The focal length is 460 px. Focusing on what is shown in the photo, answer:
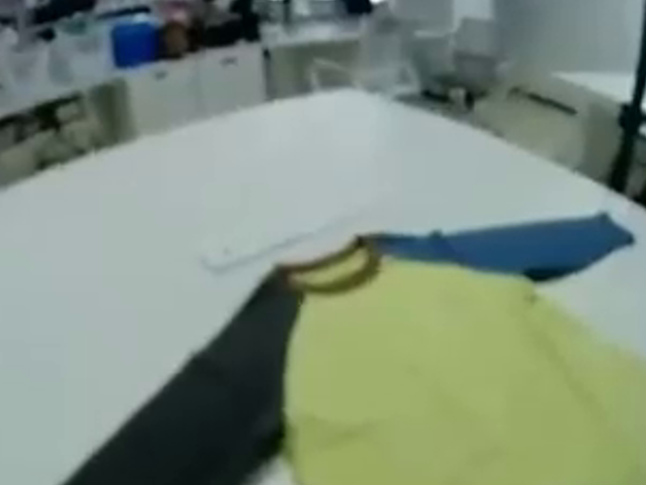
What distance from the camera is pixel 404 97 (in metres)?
2.568

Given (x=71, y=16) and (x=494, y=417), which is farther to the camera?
(x=71, y=16)

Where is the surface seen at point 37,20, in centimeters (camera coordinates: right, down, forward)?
(-373.4, -335.7, 494.5)

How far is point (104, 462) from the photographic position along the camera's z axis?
301 millimetres

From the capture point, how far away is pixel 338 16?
425.9 cm

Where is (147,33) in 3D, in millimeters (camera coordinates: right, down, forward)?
(-880, -1169, 2152)

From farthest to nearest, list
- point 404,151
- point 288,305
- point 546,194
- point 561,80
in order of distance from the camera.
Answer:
point 561,80 > point 404,151 > point 546,194 > point 288,305

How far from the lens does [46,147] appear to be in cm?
348.5

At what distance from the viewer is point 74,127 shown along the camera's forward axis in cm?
384.5

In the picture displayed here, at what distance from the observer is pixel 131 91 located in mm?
2103

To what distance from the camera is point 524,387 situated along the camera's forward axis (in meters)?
0.379

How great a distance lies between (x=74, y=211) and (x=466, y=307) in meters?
0.625

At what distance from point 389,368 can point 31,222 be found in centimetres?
64.3

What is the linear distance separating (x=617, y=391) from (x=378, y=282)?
0.949 feet

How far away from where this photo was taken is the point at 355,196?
0.698m

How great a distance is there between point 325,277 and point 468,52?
3533 mm

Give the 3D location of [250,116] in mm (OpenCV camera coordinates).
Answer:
(-168, -311, 1082)

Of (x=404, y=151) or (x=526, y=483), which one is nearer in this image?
(x=526, y=483)

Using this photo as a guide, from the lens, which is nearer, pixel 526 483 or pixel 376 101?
pixel 526 483

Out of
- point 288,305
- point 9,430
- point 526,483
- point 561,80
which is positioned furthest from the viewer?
point 561,80

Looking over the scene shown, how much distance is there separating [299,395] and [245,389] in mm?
48

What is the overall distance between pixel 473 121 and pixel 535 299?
11.824 ft

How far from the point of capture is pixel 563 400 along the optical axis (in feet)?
1.198
